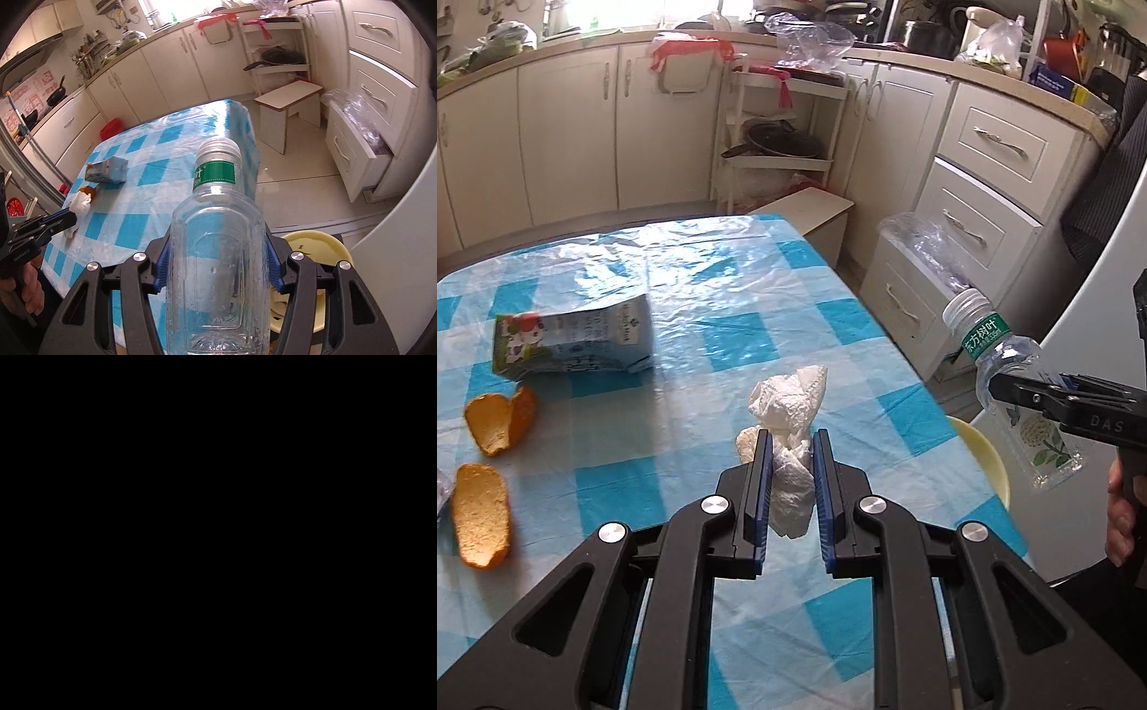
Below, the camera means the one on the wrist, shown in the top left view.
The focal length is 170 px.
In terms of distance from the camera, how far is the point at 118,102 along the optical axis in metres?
1.259

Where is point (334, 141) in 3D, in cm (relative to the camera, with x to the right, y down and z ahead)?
(43.6, -15.6, 50.6)

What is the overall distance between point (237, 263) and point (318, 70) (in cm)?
100.0

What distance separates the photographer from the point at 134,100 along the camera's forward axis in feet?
4.113

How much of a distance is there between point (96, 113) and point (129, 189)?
163.5cm

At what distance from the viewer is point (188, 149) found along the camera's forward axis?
0.292 m

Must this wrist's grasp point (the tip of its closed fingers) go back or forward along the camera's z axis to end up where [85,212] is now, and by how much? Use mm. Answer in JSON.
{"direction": "forward", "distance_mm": 29}

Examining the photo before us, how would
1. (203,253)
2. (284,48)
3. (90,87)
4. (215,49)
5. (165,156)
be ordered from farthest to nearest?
(90,87) > (215,49) > (284,48) > (165,156) > (203,253)

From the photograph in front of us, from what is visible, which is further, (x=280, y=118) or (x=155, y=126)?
(x=280, y=118)

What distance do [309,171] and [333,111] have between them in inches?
11.71

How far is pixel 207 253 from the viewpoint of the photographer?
0.264 ft

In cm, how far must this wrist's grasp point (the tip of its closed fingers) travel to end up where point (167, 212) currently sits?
11.3

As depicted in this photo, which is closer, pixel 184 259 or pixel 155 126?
pixel 184 259

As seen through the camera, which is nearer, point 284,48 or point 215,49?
point 284,48

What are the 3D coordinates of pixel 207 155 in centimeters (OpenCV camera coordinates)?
(-0.9, -2.1, 12.9)

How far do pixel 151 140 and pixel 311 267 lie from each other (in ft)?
1.288

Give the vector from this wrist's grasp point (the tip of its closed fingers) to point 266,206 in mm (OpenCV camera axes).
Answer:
(192, 60, 522)

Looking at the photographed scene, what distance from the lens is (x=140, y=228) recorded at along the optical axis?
213mm

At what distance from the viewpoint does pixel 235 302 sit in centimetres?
6.5

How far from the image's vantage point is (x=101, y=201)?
0.939 ft

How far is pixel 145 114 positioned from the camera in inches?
54.58

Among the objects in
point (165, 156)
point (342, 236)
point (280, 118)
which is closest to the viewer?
point (165, 156)

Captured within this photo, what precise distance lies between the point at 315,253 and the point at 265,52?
3.631 ft

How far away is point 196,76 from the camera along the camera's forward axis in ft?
3.584

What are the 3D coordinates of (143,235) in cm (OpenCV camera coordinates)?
(-10.1, 7.1, 20.4)

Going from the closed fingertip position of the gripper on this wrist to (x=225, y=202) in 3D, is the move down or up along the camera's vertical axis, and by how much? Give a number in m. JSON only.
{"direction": "up", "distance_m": 0.025}

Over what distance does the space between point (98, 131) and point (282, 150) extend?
164.3cm
